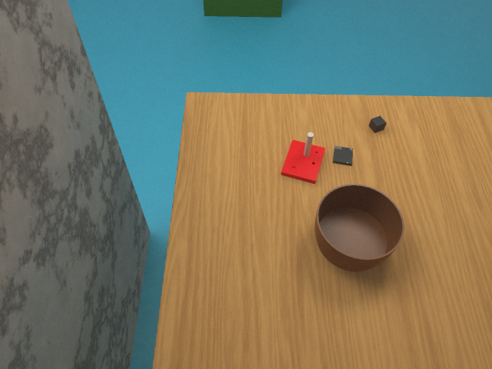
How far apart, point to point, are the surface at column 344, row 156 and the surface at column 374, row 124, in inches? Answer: 4.6 inches.
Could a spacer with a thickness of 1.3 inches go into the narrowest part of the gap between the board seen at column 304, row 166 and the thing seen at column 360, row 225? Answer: Yes.
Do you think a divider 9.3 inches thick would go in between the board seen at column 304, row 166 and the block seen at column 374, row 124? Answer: No.
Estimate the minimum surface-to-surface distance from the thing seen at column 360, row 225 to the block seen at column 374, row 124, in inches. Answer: 8.6 inches.
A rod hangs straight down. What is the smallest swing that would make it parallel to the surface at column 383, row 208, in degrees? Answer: 6°.
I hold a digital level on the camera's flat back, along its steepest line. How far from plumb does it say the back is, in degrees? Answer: 55°.
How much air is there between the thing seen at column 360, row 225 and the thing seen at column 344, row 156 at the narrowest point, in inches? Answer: 4.4 inches.
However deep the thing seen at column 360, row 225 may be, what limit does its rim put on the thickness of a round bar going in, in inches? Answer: 6.1 inches.
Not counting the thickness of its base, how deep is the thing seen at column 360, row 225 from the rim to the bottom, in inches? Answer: 2.7 inches.
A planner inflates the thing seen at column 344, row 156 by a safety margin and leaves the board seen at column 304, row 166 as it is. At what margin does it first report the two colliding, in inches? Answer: 0.8 inches.
